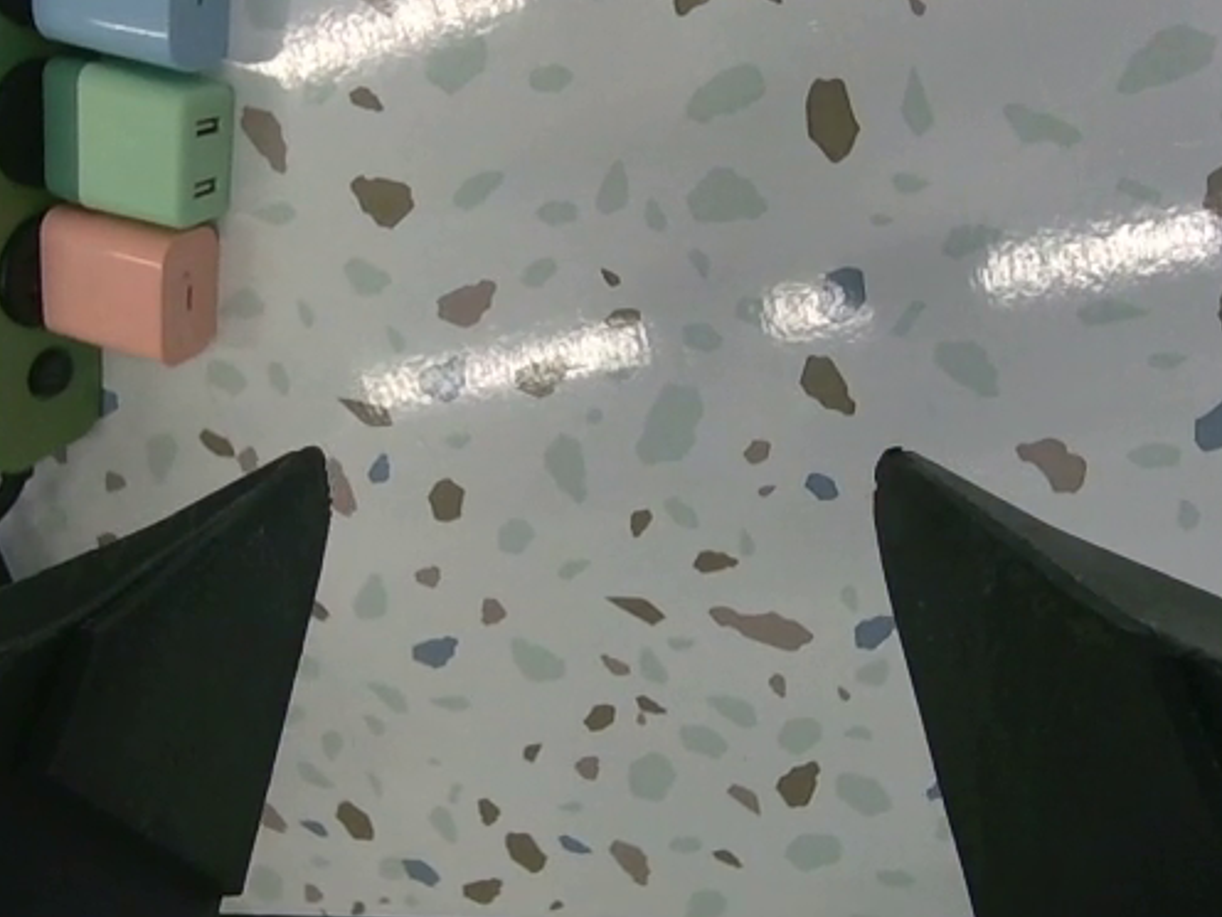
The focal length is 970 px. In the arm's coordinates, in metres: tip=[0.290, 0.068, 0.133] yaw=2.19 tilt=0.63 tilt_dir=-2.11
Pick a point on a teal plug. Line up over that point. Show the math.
Teal plug: pixel (136, 134)
Going straight down, the gripper lands at: (731, 291)
Offset right in the picture ≈ -0.163 m
Offset up in the picture ≈ 0.041 m
Picture right, in the arm's axes = (cos(yaw), sin(yaw)) = (cos(2.19), sin(2.19)) = (-0.580, 0.814)
Picture up, in the arm's axes = (-sin(yaw), cos(yaw)) = (-0.814, -0.580)
Move = offset right × picture right + offset up × picture up = -0.163 × (-0.580, 0.814) + 0.041 × (-0.814, -0.580) = (0.061, -0.156) m
New position = tip + move = (0.290, 0.068) + (0.061, -0.156) = (0.351, -0.088) m
Distance to move = √(0.061² + (-0.156)²) = 0.168 m
Lined up to begin with (within 0.02 m)? 0.168 ≥ 0.02, so no
